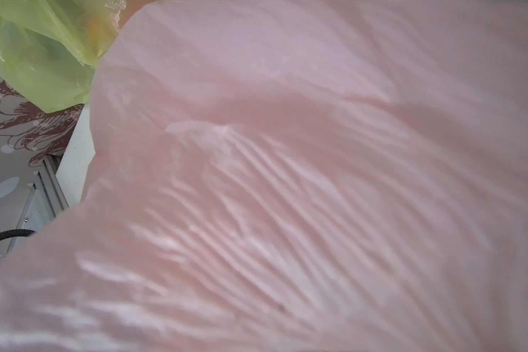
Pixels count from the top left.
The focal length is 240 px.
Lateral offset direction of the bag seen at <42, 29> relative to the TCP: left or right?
left
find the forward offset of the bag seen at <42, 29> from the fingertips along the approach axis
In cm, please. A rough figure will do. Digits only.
25
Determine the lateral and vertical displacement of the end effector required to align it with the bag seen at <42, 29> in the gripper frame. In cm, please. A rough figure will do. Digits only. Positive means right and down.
[-22, -12]
